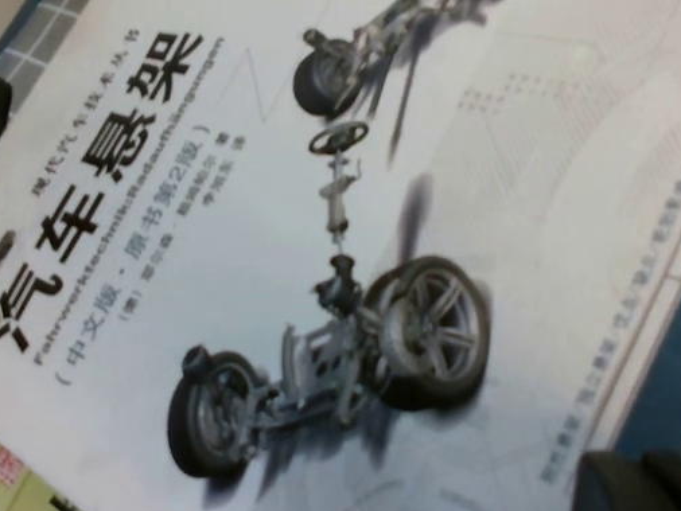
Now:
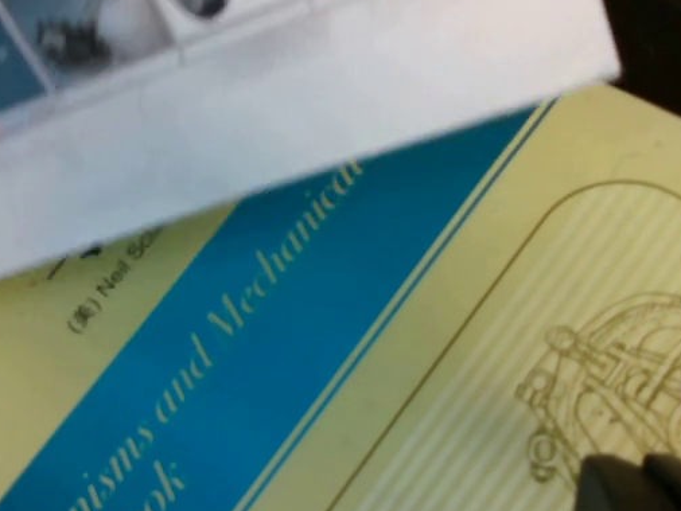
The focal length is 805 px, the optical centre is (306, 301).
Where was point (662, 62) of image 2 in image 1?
out of view
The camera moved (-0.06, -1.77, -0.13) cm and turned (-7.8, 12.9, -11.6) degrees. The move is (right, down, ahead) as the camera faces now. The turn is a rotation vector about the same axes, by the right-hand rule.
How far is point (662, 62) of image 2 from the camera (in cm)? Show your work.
Same point in image 1: out of view, so can't triangulate
Depth ≈ 19.0 cm
